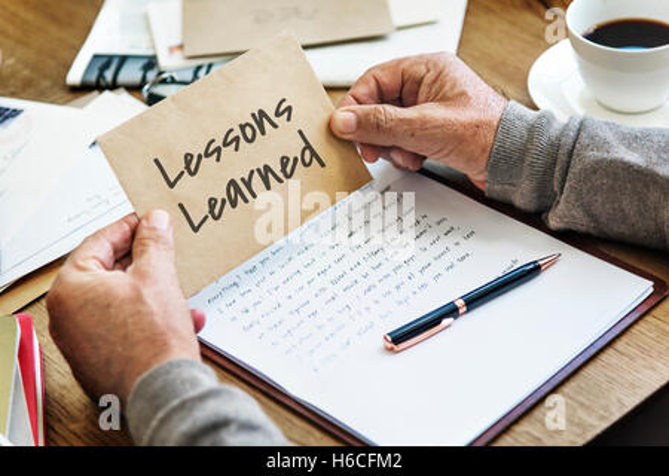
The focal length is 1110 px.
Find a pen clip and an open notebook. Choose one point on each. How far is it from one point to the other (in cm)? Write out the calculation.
Pen clip: at (417, 338), depth: about 71.1 cm
Open notebook: at (378, 293), depth: about 74.3 cm
Difference across the image: about 3.6 cm
Depth difference = 74.3 - 71.1 = 3.2 cm
Distance = sqrt(difference across the image^2 + depth difference^2) = sqrt(3.6^2 + 3.2^2) = 4.8 cm
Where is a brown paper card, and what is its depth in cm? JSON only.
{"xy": [211, 162], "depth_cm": 75.2}
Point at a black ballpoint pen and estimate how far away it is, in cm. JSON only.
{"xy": [463, 305], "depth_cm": 72.2}
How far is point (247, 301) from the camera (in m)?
0.749
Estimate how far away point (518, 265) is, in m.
0.754
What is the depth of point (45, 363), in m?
0.741
